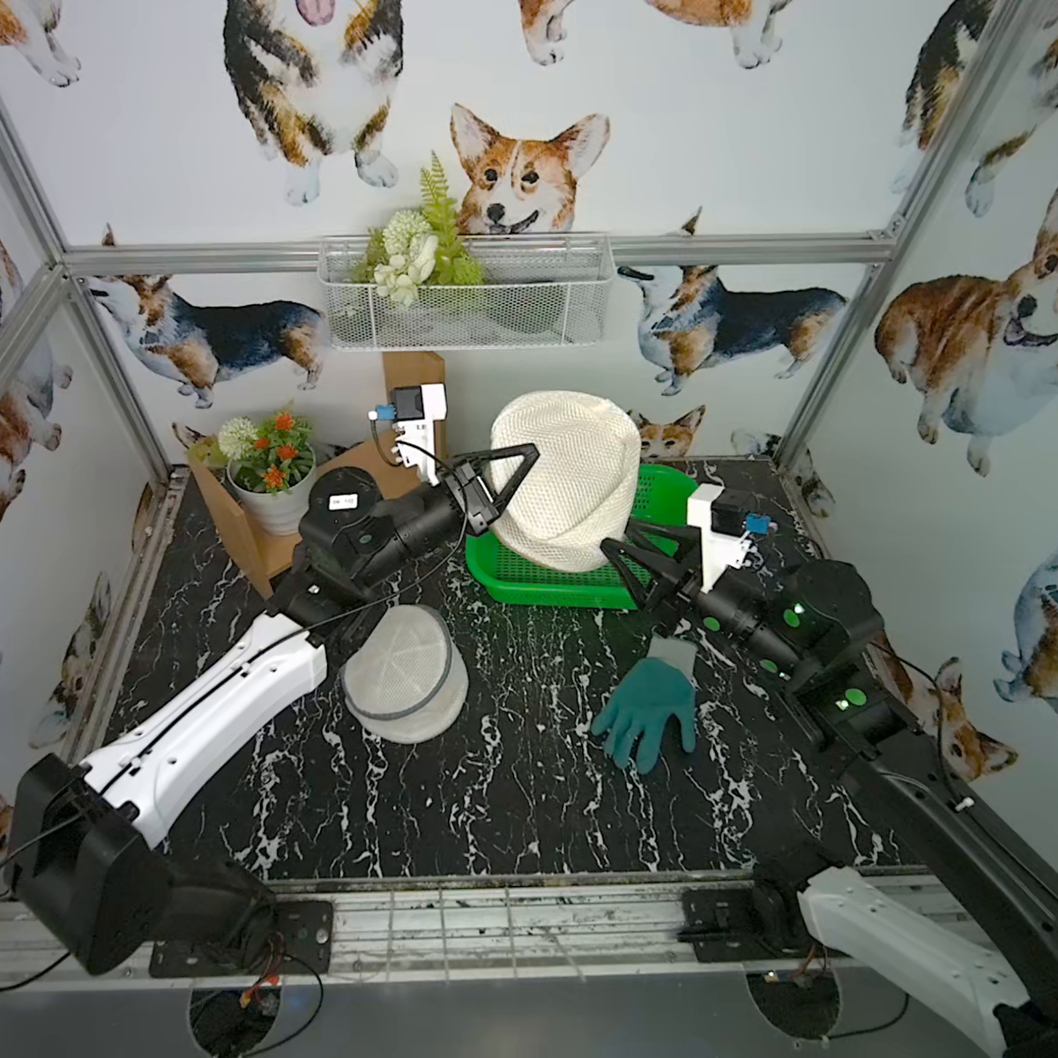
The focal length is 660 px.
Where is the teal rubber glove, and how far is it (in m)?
(659, 689), 0.950 m
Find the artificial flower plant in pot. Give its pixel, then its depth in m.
(271, 453), 0.944 m
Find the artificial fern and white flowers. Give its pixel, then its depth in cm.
(413, 248), 80.7 cm
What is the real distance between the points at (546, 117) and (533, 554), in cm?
56.1
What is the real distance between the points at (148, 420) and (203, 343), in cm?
20.6
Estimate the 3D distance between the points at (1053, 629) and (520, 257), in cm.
78.6
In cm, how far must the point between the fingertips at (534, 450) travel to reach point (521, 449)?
1.6
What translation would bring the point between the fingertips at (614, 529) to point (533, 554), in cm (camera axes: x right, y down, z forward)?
-7.4, 2.8, 5.5
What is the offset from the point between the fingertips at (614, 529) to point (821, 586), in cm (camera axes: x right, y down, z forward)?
12.6, 4.3, -14.4
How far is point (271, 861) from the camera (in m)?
0.808
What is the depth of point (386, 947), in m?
0.752
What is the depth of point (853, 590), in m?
0.517
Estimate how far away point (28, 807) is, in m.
0.421
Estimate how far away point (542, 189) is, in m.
0.900
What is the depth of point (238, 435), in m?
0.954
